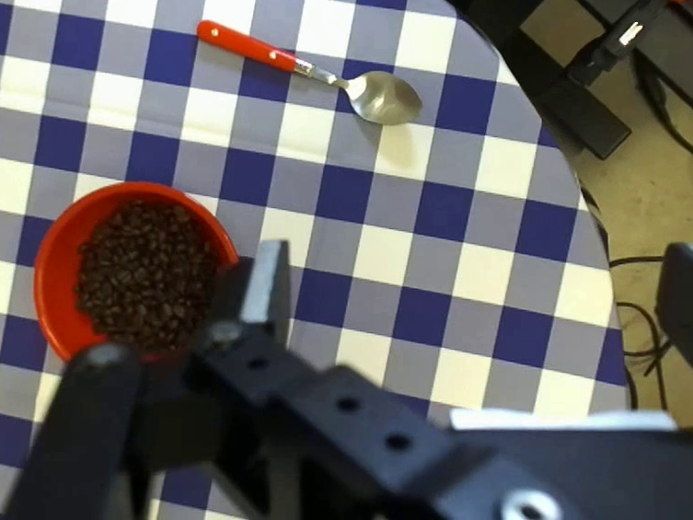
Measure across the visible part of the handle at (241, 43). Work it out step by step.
Real span: about 8.6 cm
Edges: (198, 27), (295, 64)
Span in the image = sqrt((295 - 198)^2 + (64 - 27)^2) = 104 px
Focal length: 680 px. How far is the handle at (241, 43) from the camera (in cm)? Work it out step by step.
Depth = focal length * real span / span in the image = 680 * 8.6 / 104 = 56.2 cm
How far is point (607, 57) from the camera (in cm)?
48.0
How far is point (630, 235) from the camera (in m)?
1.340
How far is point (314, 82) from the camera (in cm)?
54.9
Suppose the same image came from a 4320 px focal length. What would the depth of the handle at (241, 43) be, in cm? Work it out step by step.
Depth = focal length * real span / span in the image = 4320 * 8.6 / 104 = 357.2 cm
